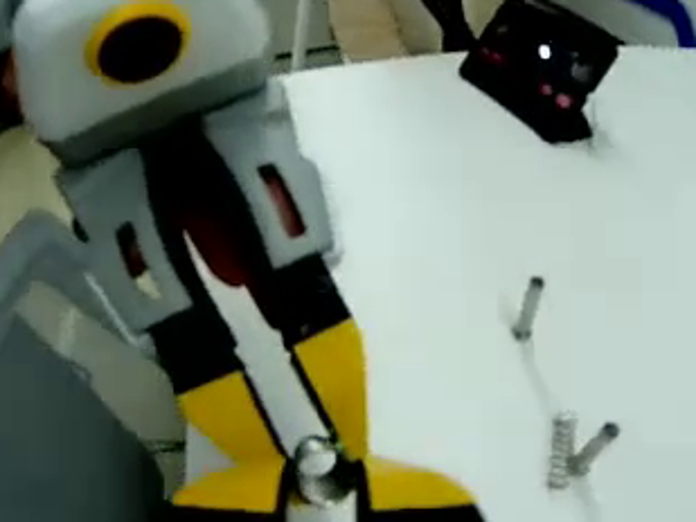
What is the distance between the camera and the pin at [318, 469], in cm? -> 11.4cm.
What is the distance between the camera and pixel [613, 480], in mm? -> 249mm.
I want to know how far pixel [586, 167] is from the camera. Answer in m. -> 0.478m.
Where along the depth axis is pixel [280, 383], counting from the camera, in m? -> 0.329m.
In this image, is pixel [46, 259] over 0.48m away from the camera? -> No.
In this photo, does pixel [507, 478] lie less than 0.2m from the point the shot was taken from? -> No.
